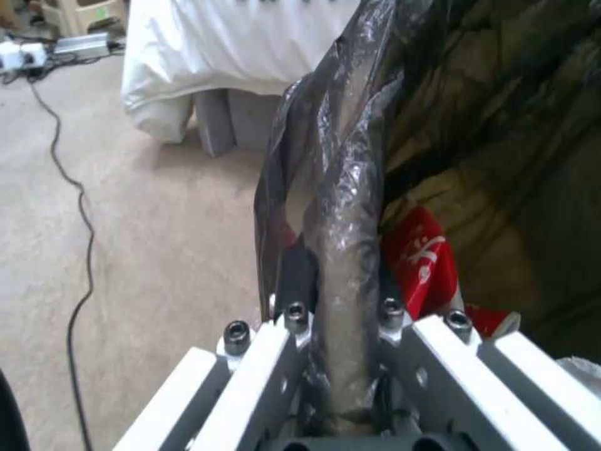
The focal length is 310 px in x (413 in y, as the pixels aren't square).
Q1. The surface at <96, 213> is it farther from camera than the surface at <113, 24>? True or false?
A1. false

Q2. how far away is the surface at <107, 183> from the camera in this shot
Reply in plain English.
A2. About 92.7 centimeters from the camera.

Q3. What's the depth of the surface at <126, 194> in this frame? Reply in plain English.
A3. Roughly 89.5 centimeters.

